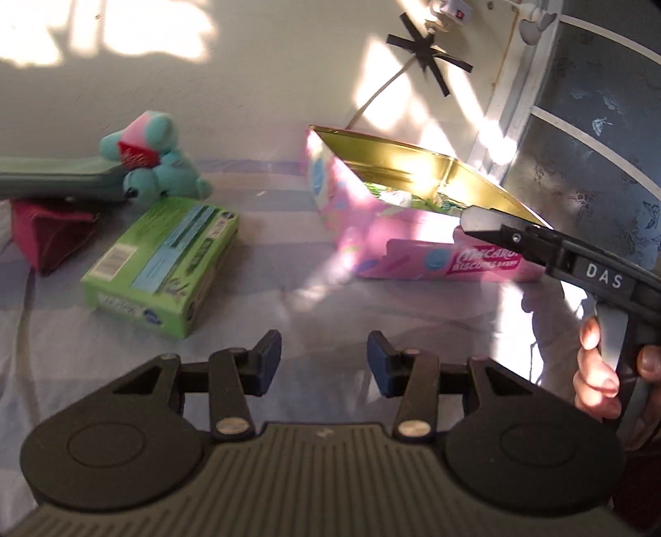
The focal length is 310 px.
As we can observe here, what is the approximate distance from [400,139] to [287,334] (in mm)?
502

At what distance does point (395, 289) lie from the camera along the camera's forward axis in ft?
0.857

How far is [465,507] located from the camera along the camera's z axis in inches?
1.42

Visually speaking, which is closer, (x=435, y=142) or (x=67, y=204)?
(x=67, y=204)

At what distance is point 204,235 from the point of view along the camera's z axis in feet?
0.707

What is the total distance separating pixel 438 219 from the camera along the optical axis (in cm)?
23.9

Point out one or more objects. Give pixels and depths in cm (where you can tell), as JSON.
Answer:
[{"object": "dark red pouch", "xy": [46, 236]}, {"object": "pink tin", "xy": [413, 240], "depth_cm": 24.7}, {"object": "teal plush toy", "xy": [153, 161], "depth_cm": 22.4}, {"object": "patterned glass door", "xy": [599, 145]}, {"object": "grey-green pouch", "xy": [54, 178]}, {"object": "green box", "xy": [165, 256], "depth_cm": 18.7}]

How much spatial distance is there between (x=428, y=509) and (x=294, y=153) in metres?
0.510

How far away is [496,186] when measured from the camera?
0.446 m

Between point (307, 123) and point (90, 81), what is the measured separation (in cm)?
35.1

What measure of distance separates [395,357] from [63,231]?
0.250 metres

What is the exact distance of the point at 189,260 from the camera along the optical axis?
191 millimetres

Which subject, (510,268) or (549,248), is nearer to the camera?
(549,248)

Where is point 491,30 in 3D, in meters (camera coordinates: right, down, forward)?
(0.372, -0.517, 0.449)

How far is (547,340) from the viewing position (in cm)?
25.1

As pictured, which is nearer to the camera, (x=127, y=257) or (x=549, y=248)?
(x=549, y=248)

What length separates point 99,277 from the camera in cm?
15.7

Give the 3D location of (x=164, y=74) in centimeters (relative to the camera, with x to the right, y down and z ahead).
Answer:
(-21.6, -26.1, 32.0)
